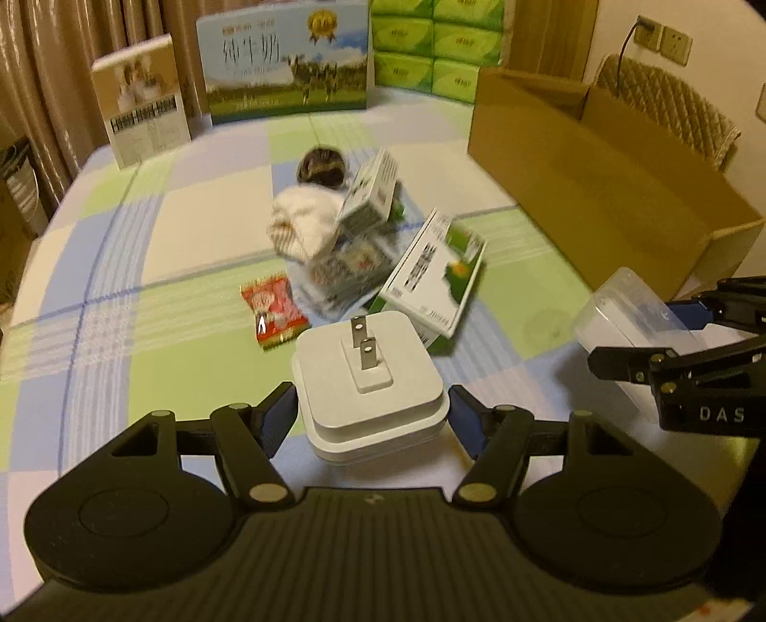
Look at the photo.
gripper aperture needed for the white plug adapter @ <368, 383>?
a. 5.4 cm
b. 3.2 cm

a

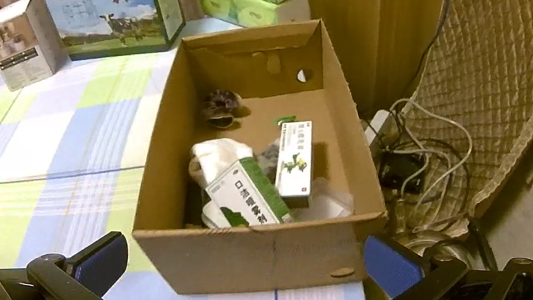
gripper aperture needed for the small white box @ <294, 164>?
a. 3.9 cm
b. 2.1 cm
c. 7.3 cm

a

